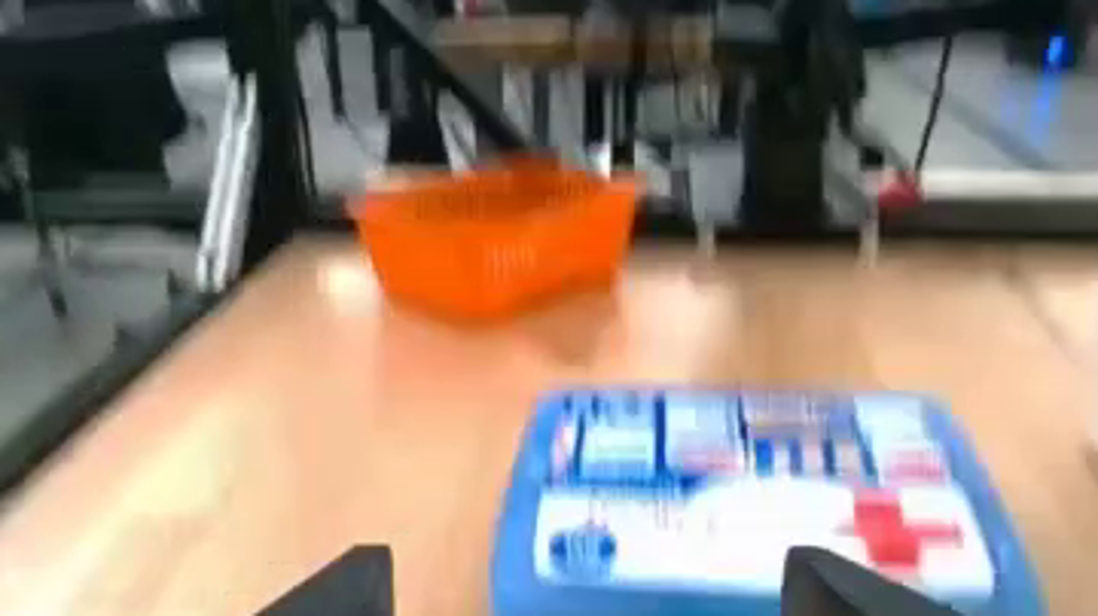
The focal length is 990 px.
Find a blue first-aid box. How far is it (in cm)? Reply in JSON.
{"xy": [678, 483], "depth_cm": 32.2}
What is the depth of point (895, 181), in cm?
69.5
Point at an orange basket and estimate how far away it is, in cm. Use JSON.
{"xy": [507, 233], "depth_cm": 54.4}
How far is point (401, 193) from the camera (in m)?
0.610
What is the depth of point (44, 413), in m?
0.471
